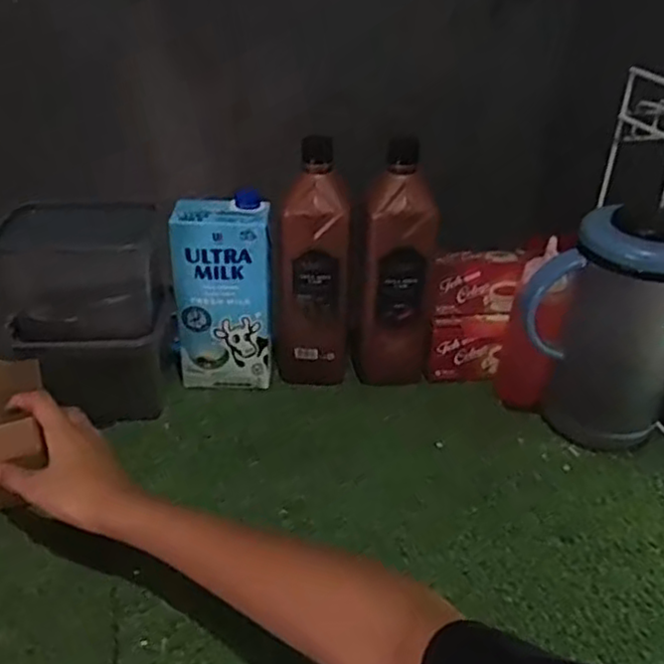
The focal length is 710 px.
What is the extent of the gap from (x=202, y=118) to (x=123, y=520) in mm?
1345

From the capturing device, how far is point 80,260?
69.3 cm

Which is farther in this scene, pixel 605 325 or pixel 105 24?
pixel 105 24

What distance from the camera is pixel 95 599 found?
0.540 m

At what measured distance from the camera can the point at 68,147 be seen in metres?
1.725

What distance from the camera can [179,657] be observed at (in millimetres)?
496

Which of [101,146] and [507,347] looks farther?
[101,146]

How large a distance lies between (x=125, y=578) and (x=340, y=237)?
0.367 meters

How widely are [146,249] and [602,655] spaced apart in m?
0.504

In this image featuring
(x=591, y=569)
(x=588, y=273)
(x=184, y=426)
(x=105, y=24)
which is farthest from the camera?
(x=105, y=24)

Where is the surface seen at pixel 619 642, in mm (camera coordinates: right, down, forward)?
(209, 225, 511)

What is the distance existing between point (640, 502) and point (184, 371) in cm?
47.5

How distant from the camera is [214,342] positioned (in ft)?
2.449

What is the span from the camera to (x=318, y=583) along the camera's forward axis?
0.416 m

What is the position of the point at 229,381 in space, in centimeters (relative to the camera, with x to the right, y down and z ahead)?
(-11.2, 5.4, 77.6)

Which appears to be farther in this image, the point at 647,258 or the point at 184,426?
the point at 184,426

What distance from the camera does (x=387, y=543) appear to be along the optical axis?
0.585 meters

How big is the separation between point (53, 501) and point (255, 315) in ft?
0.914

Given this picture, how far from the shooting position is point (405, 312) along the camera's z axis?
2.451 ft

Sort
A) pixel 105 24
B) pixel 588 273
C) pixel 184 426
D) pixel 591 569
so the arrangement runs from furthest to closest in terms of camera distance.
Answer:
pixel 105 24
pixel 184 426
pixel 588 273
pixel 591 569

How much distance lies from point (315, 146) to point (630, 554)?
465 mm

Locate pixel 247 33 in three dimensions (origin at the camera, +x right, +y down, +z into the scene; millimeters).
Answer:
(-191, -670, 1600)

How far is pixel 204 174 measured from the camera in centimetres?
174.1
